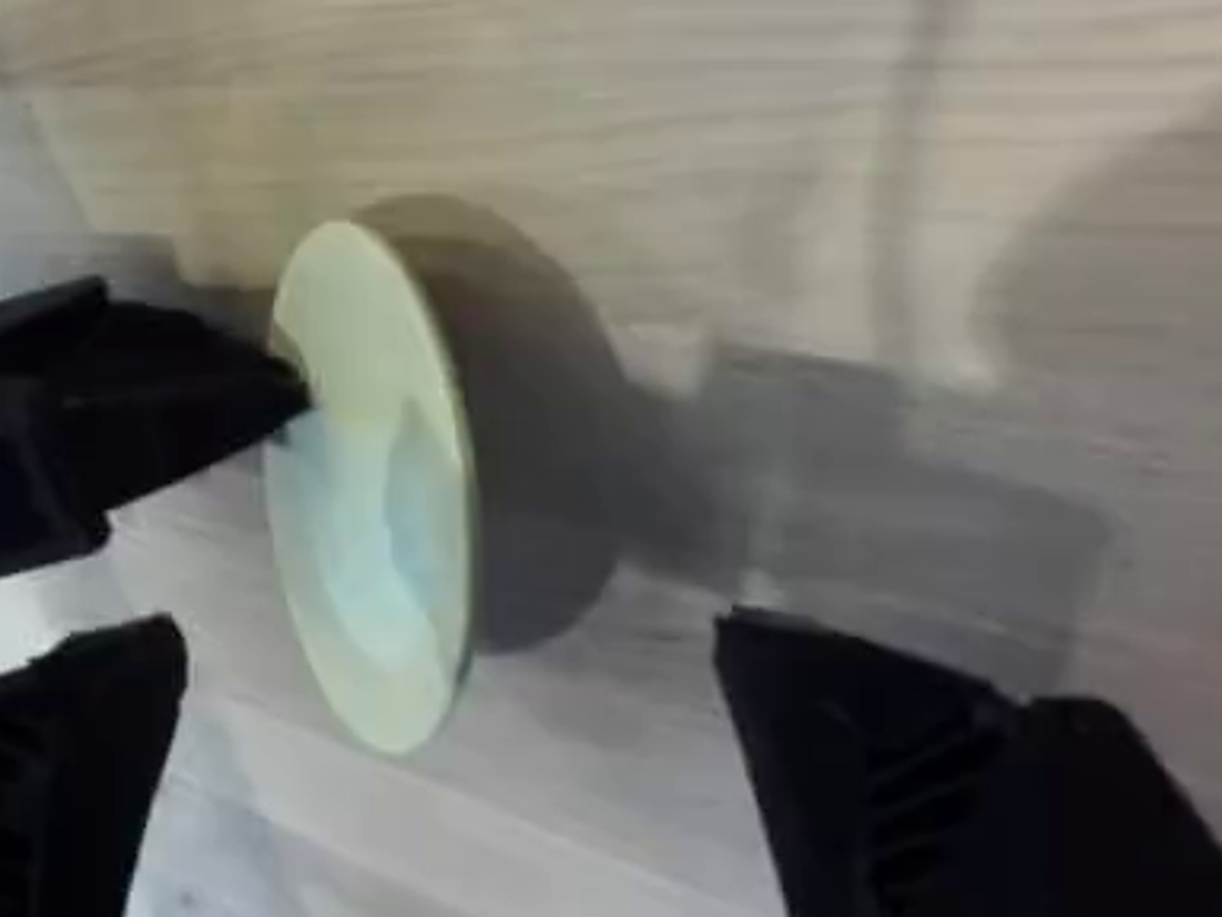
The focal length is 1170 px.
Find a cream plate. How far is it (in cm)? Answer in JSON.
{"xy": [367, 463], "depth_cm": 26.6}
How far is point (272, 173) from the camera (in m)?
0.271
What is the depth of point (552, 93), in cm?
22.0
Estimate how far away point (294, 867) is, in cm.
38.8
